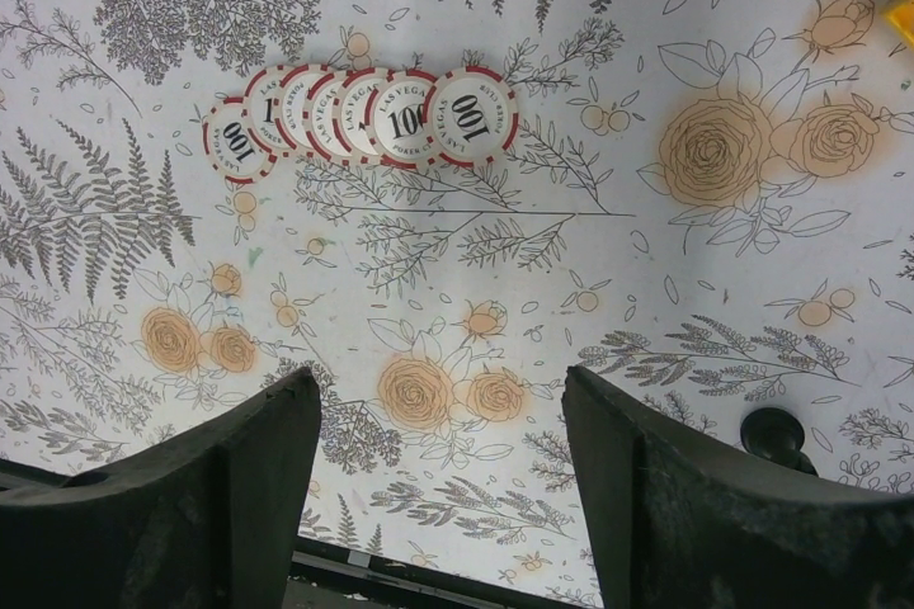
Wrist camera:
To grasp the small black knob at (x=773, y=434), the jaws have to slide right.
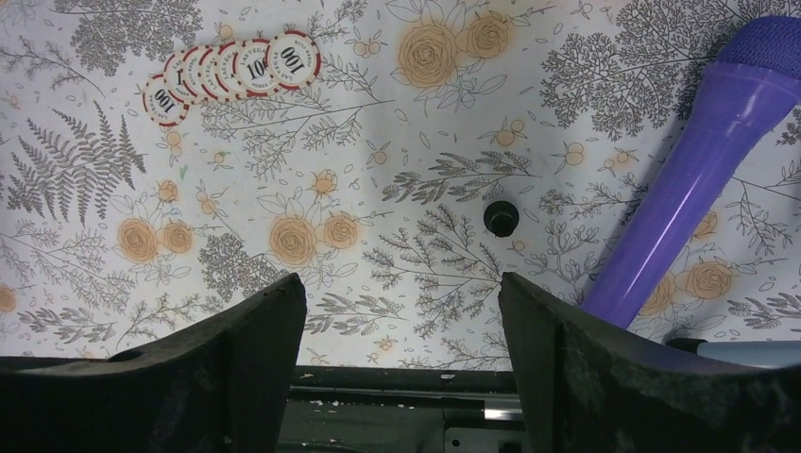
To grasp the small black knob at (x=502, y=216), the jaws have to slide right.
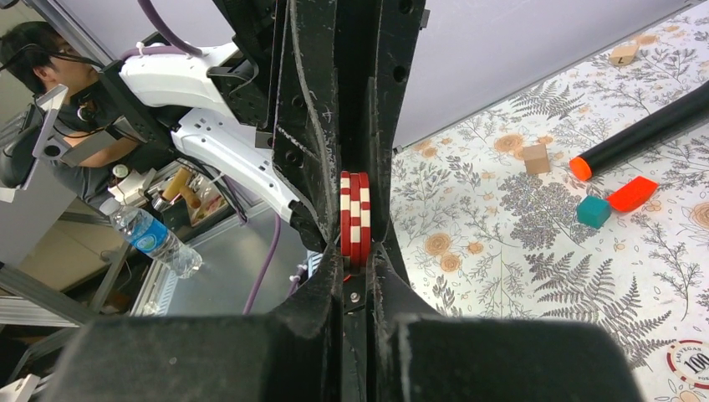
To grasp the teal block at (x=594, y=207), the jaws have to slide right.
